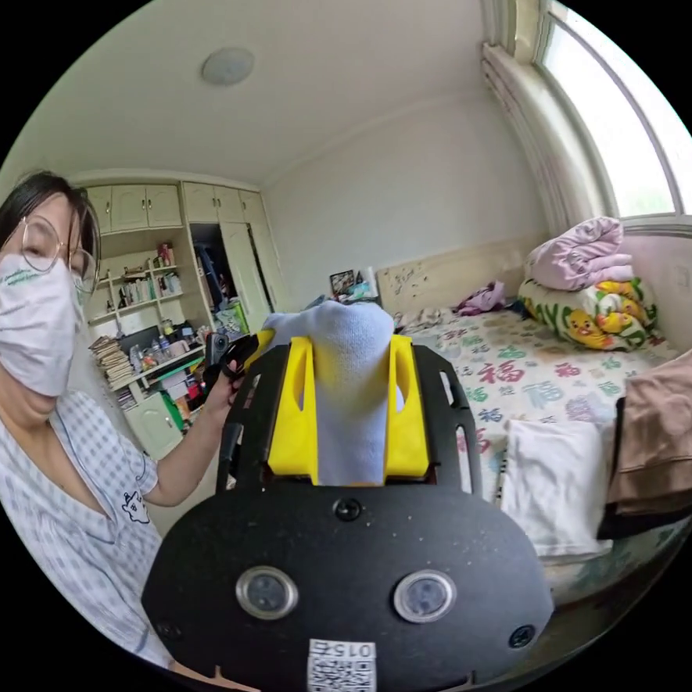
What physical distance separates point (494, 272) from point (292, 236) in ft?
9.60

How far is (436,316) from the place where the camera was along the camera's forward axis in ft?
6.90

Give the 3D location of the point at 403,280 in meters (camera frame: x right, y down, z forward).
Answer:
(0.721, -0.824, 2.643)

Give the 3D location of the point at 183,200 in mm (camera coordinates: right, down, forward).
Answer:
(-2172, -1897, 2083)

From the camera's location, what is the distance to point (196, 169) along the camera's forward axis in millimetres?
2052

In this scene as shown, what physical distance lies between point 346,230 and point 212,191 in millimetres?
2129

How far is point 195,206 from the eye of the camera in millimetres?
2238

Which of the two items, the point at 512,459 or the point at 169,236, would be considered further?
the point at 169,236

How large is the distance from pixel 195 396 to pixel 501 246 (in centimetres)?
420.1

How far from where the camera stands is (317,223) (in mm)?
2966

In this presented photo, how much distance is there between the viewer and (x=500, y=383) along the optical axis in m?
0.89

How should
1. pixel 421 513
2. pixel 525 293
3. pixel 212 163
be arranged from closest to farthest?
pixel 421 513 < pixel 525 293 < pixel 212 163

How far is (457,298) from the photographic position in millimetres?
2358

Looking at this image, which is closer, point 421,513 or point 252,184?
point 421,513

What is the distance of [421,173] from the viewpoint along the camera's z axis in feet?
6.88

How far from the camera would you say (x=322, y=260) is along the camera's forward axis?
314.0 centimetres

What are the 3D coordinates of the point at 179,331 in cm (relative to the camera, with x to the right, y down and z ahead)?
(-216.4, -17.3, 241.1)

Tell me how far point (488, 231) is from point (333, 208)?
2.06 metres

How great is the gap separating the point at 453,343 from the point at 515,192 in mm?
2031

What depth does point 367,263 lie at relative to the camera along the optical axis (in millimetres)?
2850

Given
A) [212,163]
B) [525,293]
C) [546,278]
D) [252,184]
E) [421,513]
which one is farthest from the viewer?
[252,184]

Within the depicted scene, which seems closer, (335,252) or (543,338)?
(543,338)

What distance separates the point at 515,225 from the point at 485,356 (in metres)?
1.89
